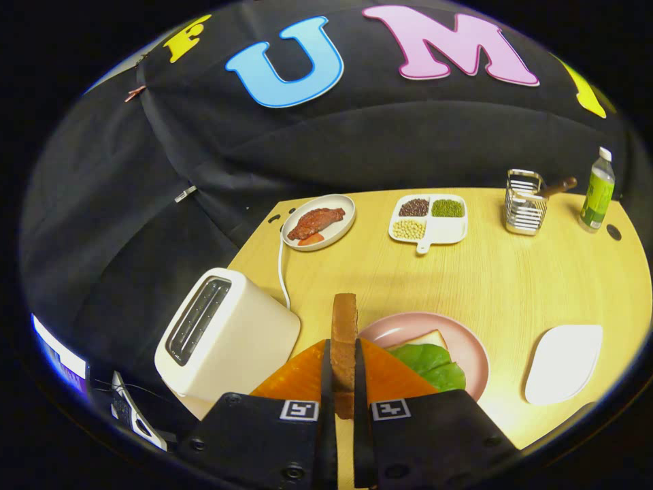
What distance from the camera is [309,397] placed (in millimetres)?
73

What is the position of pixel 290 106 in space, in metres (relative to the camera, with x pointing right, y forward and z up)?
(-0.114, 0.514, 0.452)

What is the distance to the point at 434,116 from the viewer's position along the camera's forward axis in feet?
1.324

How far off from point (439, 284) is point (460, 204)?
0.240 m

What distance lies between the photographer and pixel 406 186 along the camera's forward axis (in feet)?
1.992

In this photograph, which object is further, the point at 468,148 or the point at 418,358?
the point at 468,148

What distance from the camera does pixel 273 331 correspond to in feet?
0.960

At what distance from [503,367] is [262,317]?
33.9 cm

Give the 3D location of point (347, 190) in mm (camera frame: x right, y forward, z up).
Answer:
(67, 708, 203)

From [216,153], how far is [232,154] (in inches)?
3.73

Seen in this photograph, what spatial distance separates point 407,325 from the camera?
0.920ft

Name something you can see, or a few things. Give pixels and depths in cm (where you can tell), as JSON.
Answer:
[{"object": "leafy greens", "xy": [432, 364], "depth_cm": 19.2}, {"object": "pink plate", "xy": [459, 333], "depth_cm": 23.2}, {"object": "table", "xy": [517, 286], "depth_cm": 25.2}, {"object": "bottom bread", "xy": [427, 338], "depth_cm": 24.4}, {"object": "wire rack", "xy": [524, 202]}, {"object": "white tray", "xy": [563, 364]}]

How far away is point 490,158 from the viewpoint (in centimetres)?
41.8

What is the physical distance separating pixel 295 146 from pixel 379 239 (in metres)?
0.433

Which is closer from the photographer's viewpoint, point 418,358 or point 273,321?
point 418,358

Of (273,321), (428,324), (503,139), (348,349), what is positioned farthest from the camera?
(503,139)

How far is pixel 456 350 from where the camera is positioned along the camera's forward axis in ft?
0.725

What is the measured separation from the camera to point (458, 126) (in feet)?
1.306
